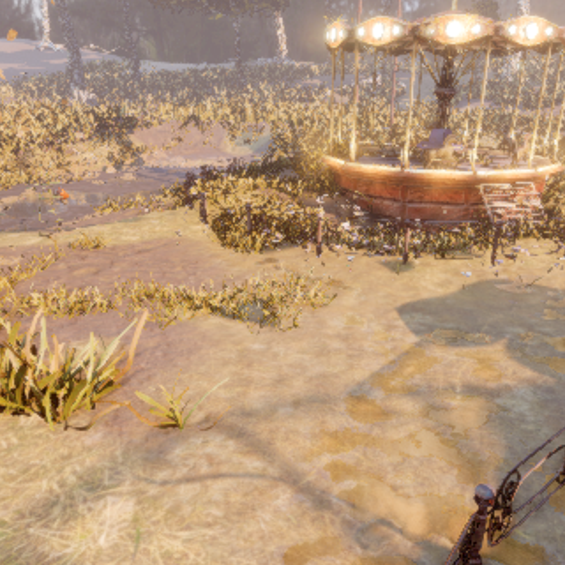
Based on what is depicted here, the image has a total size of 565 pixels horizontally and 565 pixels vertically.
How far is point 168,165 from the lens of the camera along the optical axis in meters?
31.7

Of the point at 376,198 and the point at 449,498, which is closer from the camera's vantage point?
the point at 449,498

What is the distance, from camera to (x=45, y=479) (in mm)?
5616

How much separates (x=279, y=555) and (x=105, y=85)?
70.1 metres

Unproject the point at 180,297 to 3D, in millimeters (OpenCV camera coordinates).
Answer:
(-1867, 351, 10812)

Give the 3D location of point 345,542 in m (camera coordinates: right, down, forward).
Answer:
(0.58, 2.39, 4.85)

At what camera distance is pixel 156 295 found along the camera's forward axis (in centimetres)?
1037

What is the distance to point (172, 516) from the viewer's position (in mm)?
5080

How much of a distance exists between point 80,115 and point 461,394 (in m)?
34.0

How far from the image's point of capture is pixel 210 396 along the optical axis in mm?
7262

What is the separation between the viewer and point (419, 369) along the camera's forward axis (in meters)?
7.98

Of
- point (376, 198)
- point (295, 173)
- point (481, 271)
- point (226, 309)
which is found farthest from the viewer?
point (295, 173)

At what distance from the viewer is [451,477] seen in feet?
18.7

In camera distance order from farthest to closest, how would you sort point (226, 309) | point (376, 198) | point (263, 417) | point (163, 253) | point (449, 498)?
1. point (376, 198)
2. point (163, 253)
3. point (226, 309)
4. point (263, 417)
5. point (449, 498)

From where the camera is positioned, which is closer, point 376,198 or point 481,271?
point 481,271

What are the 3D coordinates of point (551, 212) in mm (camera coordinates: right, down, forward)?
(9166, -2263, 19182)

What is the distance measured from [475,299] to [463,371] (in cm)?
316

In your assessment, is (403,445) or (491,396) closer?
(403,445)

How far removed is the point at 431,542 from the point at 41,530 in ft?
11.6

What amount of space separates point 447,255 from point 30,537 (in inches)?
414

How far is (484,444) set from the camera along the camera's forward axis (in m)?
6.23

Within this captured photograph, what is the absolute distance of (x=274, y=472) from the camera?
5.74 m

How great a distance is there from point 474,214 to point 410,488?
12986 mm
